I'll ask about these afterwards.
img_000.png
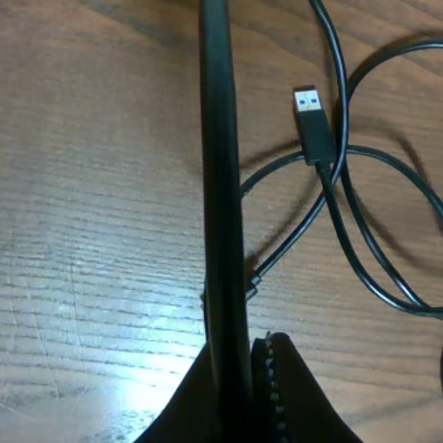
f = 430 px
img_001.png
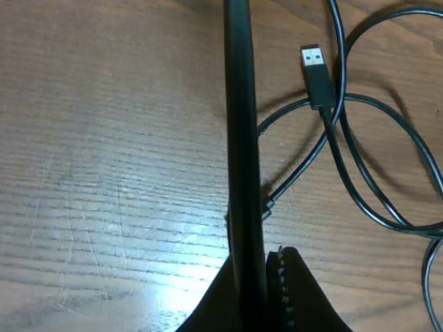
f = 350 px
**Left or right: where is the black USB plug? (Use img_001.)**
right

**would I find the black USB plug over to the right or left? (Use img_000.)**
right

